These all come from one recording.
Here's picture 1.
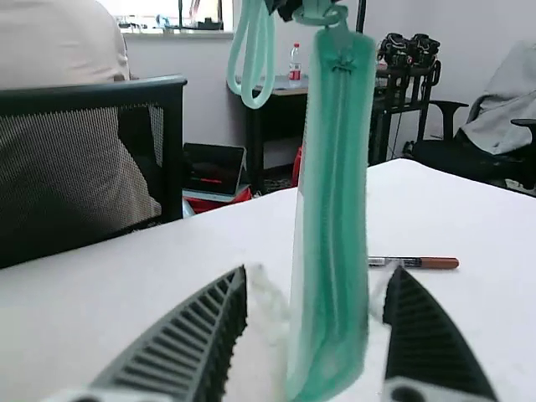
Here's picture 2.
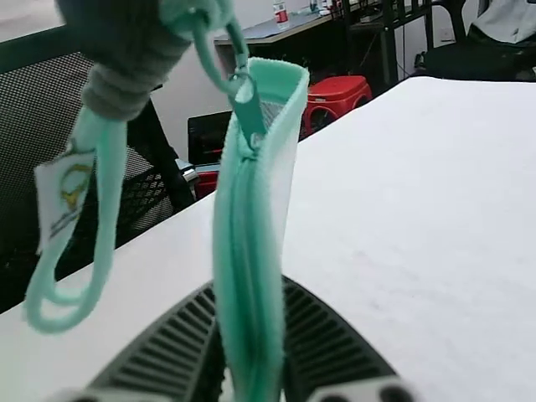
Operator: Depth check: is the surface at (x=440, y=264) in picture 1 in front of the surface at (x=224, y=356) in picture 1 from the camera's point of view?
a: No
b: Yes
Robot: a
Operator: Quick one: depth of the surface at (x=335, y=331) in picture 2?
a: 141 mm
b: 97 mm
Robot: b
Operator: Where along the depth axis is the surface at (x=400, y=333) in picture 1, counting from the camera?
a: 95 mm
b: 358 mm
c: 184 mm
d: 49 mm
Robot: a
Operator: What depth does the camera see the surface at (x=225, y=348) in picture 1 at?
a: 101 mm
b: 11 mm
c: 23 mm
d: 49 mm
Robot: a
